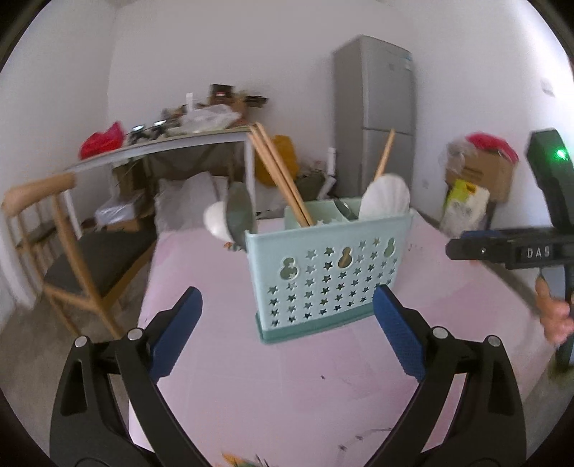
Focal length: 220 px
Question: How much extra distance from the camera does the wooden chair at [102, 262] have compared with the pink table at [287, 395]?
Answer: 28.6 cm

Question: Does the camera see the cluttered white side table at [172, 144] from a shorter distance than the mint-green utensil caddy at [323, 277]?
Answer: no

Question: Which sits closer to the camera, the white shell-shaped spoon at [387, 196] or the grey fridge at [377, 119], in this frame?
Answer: the white shell-shaped spoon

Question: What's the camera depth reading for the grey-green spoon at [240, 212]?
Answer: 18.3 cm

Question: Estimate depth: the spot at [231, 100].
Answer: 159.5 cm

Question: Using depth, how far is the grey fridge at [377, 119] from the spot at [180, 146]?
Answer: 151.8 cm

